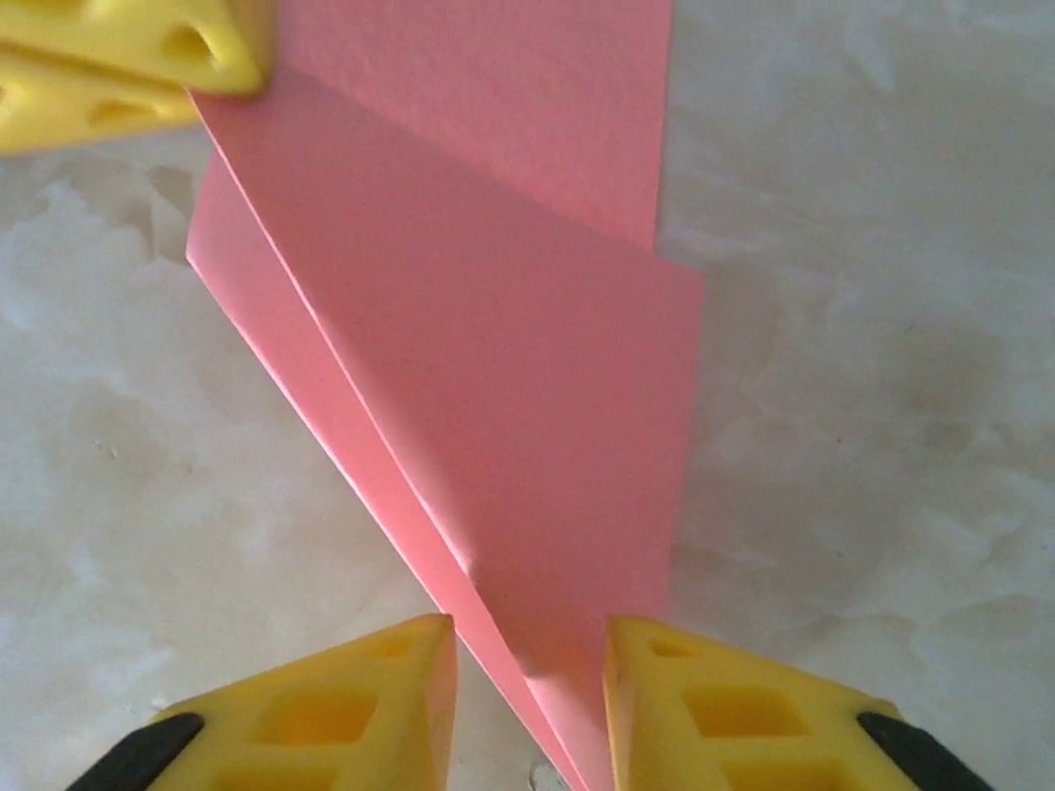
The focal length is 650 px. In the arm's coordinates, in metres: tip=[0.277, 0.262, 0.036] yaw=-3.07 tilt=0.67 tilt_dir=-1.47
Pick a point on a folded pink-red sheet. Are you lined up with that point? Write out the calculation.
Folded pink-red sheet: at (497, 365)
Going straight down, the gripper lands at: (534, 628)
Gap right in the picture ~ -0.007 m
Gap up in the picture ~ 0.046 m
Picture right, in the arm's axes = (cos(yaw), sin(yaw)) = (cos(-3.07), sin(-3.07)) = (-0.997, -0.072)
Picture up, in the arm's axes = (-sin(yaw), cos(yaw)) = (0.072, -0.997)
Move = gap right * picture right + gap up * picture up = -0.007 * (-0.997, -0.072) + 0.046 * (0.072, -0.997) = (0.010, -0.045) m
Goal = tip + move = (0.277, 0.262) + (0.010, -0.045) = (0.287, 0.217) m
Distance to move = sqrt(0.010**2 + (-0.045)**2) = 0.046 m
Lined up (within 0.02 m)? 0.046 >= 0.02, so no
